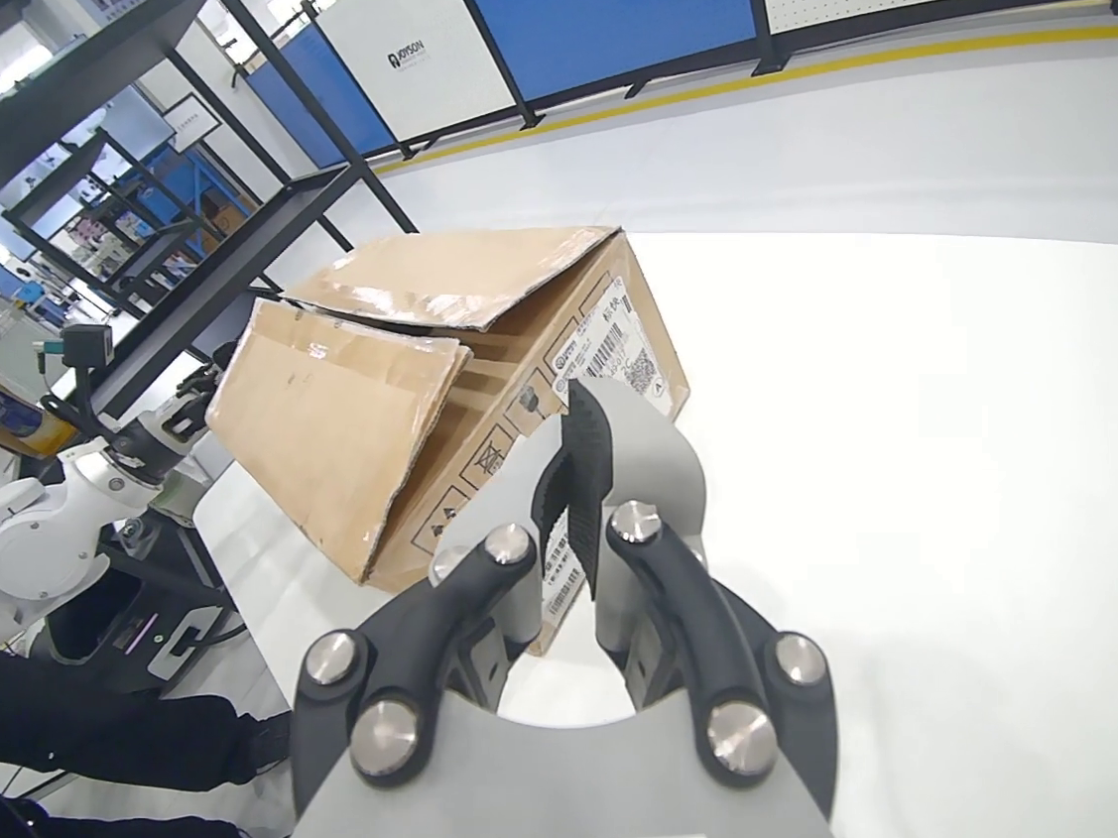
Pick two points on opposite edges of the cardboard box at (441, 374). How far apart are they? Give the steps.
Physical size ≈ 26.0 cm
Opposite edges: (264, 488), (632, 252)
Size in the image = √((632 − 264)² + (488 − 252)²) = 437 px
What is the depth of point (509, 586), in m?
0.076
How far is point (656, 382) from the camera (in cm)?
35.0
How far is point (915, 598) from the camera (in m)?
0.249
